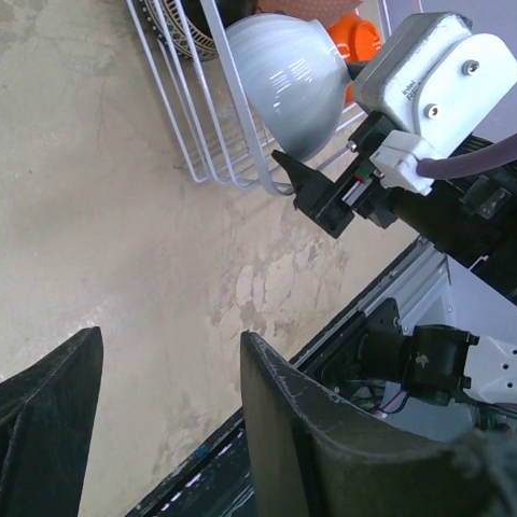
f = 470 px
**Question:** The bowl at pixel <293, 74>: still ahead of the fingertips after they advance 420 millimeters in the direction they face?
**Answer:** Nope.

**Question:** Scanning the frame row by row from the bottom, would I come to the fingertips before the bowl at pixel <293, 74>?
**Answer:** Yep.

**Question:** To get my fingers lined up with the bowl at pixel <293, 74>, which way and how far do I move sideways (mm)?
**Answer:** Right: 75 millimeters.

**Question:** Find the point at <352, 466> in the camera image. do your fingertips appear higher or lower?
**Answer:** Higher.

